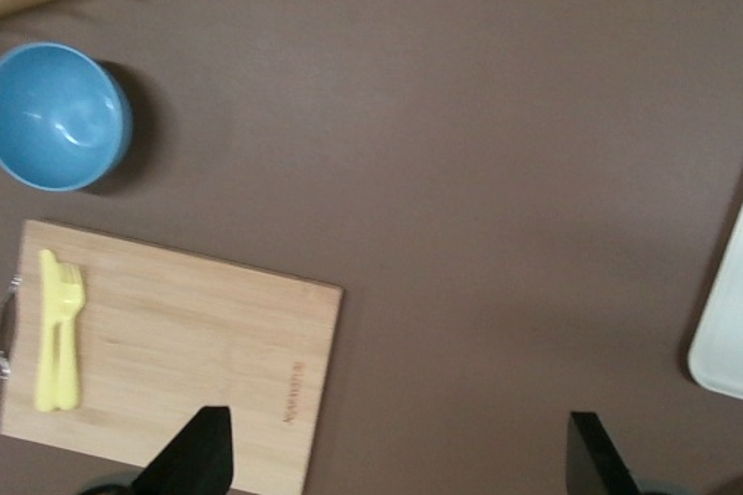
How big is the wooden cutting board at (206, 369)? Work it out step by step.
Real size ≈ 32.8 cm
Edge pixels: (17, 327), (320, 395)
Size in pixels = √((320 - 17)² + (395 - 327)²) = 311 px
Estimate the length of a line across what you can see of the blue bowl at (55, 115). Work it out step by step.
Real size ≈ 13.1 cm
Edge pixels: (2, 167), (101, 68)
Size in pixels = √((101 - 2)² + (167 - 68)²) = 140 px
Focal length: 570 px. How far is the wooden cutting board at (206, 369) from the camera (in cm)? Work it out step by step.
Depth = focal length × real size / size in pixels = 570 × 32.8 / 311 = 60.1 cm
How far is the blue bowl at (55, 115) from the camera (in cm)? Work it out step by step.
Depth = focal length × real size / size in pixels = 570 × 13.1 / 140 = 53.3 cm
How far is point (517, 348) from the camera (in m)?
0.59
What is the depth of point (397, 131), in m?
0.57
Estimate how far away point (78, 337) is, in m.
0.59
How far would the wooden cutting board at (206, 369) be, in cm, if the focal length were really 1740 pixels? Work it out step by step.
Depth = focal length × real size / size in pixels = 1740 × 32.8 / 311 = 183.5 cm
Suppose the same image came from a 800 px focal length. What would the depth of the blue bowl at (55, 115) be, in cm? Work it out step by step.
Depth = focal length × real size / size in pixels = 800 × 13.1 / 140 = 74.9 cm
